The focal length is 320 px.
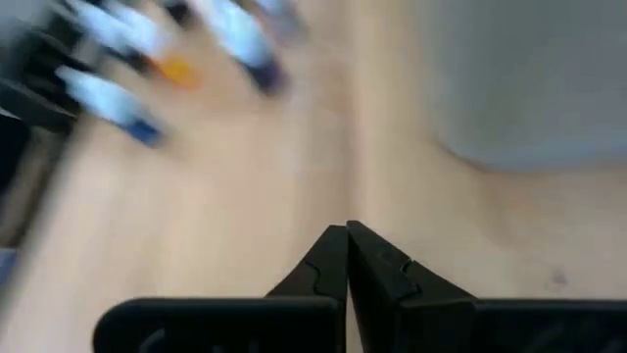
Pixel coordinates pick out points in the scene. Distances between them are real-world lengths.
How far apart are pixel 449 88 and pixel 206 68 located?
147 mm

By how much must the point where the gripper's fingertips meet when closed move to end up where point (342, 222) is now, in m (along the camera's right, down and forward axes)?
(0.000, -0.001, 0.018)

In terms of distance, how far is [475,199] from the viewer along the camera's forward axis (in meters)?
0.114

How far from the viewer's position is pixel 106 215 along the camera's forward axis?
173 mm

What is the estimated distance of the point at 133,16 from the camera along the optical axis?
0.175 metres

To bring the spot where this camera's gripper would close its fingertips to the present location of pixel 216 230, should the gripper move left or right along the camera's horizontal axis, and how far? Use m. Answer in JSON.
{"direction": "left", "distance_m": 0.056}

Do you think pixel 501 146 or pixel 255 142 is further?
pixel 255 142

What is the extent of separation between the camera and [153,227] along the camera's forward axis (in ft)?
0.519

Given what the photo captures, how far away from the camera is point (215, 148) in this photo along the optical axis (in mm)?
168

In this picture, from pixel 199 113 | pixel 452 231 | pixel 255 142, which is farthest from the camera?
pixel 199 113

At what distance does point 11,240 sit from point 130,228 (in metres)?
0.087

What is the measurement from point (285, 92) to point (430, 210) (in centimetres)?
9.7

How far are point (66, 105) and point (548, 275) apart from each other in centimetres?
26.9

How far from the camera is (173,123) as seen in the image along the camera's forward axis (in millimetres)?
189

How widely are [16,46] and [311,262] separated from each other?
22.9 centimetres

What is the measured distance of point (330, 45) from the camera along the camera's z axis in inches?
6.89

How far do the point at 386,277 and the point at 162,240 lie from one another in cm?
12.4

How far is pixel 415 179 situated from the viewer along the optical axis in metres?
0.125

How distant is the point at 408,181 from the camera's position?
0.125m

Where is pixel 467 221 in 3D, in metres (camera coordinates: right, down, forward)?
(0.054, 0.015, 0.112)

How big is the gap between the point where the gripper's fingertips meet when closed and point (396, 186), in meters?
0.031

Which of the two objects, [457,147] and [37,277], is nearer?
[457,147]

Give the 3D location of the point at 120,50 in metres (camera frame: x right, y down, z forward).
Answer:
(-0.124, -0.081, 0.200)

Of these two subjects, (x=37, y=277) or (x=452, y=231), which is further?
(x=37, y=277)

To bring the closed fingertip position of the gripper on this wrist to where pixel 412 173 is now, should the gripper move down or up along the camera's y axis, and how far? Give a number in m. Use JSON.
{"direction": "up", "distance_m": 0.021}

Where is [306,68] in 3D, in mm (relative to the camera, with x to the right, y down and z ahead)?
(-5, -60, 173)

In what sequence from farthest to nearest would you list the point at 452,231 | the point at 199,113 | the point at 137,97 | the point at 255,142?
the point at 137,97, the point at 199,113, the point at 255,142, the point at 452,231
